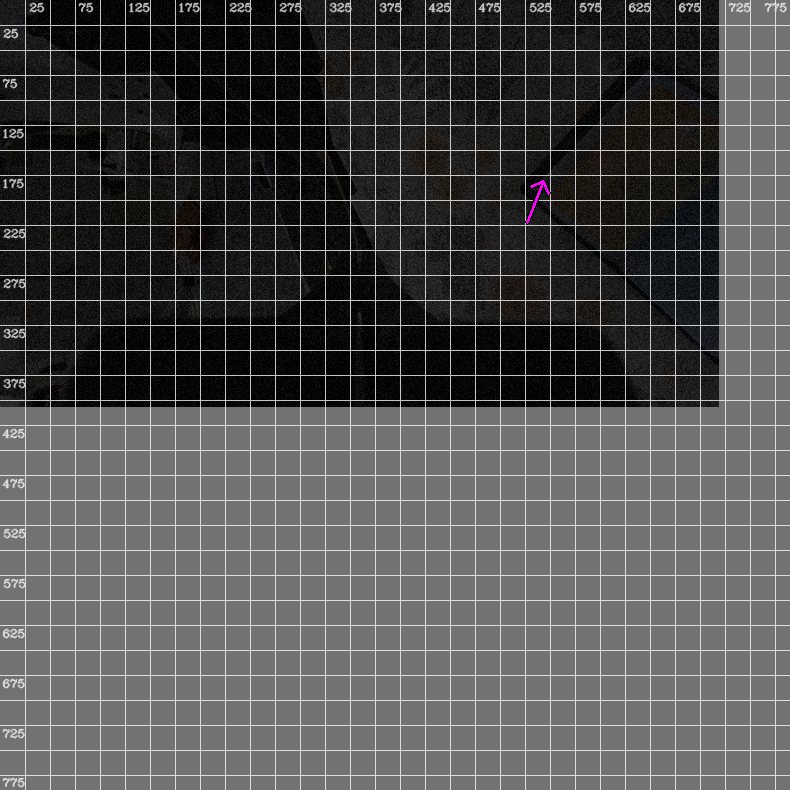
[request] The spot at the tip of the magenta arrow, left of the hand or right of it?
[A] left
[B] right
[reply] B
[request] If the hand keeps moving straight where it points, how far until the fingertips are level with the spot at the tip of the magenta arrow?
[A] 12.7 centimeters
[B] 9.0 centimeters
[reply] B
